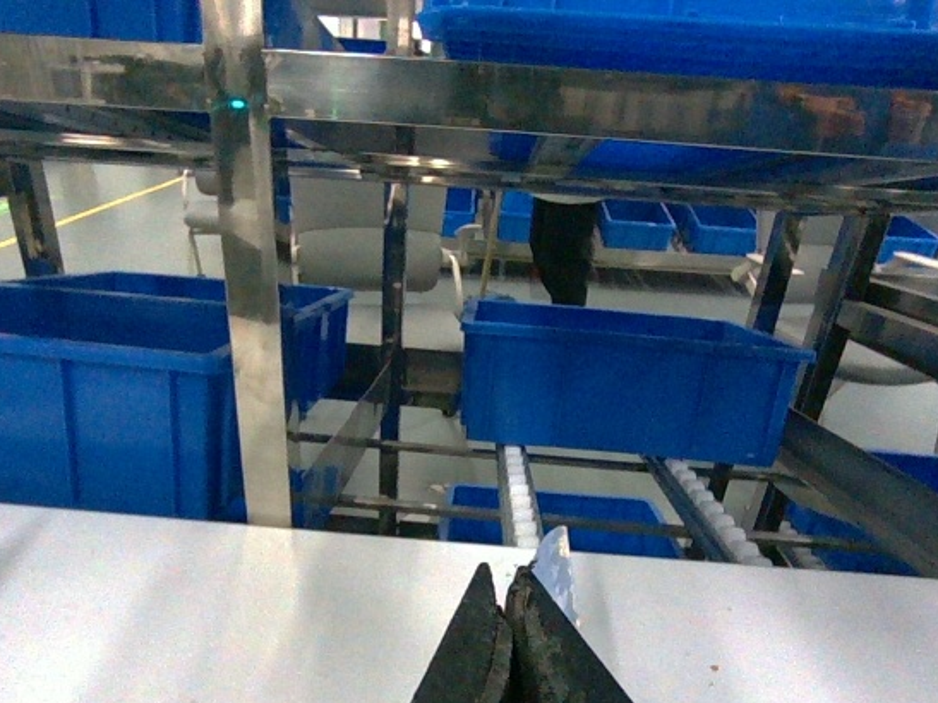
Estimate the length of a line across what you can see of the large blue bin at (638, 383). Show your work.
True size ≈ 44.4 cm
Edges: (464, 368), (789, 396)
Size in the image = √((789 − 464)² + (396 − 368)²) = 326 px
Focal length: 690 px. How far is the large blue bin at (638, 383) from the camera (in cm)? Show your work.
Depth = focal length × true size / size in the image = 690 × 44.4 / 326 = 94.0 cm
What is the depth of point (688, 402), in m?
0.938
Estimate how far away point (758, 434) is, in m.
0.957
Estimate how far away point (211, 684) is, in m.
0.427
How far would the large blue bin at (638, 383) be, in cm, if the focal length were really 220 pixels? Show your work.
Depth = focal length × true size / size in the image = 220 × 44.4 / 326 = 30.0 cm
